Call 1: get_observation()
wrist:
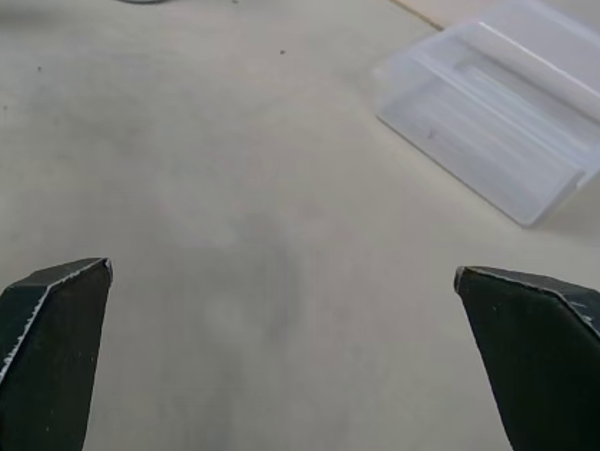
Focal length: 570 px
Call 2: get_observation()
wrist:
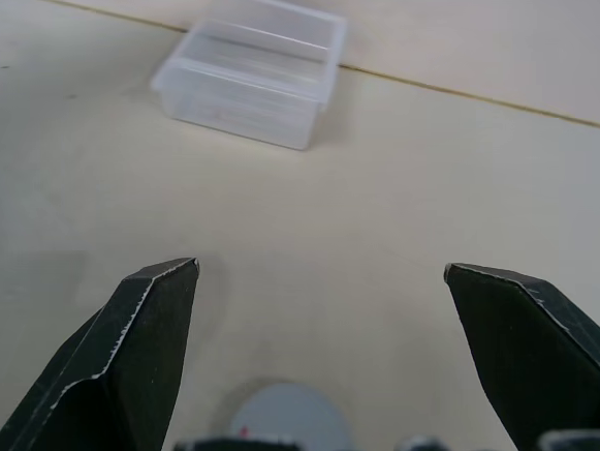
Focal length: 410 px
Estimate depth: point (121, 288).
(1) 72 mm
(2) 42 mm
1
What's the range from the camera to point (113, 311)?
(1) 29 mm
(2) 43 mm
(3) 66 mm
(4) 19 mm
3
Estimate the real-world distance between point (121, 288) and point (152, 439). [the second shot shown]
26 mm
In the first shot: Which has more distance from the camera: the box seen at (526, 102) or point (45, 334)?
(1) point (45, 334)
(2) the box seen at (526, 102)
2
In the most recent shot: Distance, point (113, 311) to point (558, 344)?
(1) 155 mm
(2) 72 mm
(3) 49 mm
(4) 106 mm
2
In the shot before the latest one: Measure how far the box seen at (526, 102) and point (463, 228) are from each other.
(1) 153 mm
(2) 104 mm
2
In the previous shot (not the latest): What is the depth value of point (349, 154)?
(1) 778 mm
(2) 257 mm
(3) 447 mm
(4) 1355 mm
2
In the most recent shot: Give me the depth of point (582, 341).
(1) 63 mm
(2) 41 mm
1
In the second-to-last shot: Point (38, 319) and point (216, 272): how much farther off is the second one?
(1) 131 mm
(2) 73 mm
1
